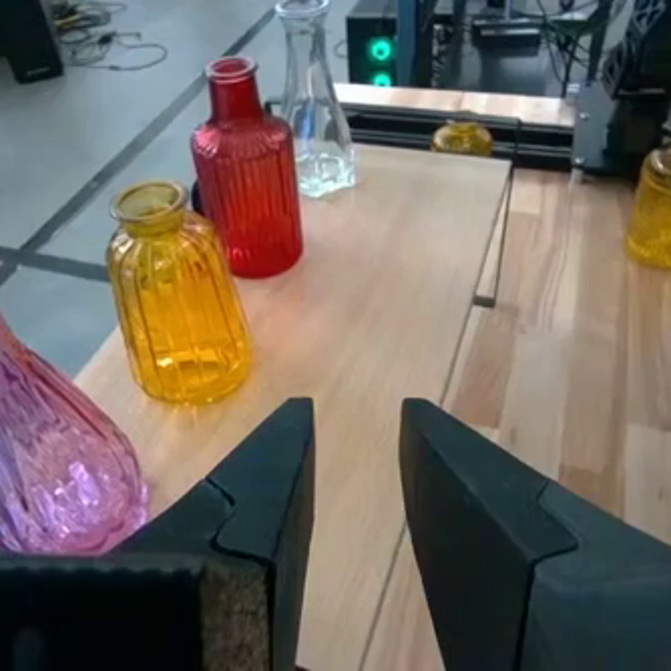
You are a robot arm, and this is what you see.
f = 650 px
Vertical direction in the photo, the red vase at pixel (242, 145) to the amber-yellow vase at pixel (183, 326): down.
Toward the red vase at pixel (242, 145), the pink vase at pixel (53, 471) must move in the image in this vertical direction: up.
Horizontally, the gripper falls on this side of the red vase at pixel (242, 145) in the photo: right
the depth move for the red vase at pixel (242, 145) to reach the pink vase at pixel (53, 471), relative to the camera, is closer
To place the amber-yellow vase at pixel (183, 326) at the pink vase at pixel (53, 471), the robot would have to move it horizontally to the left in the image.
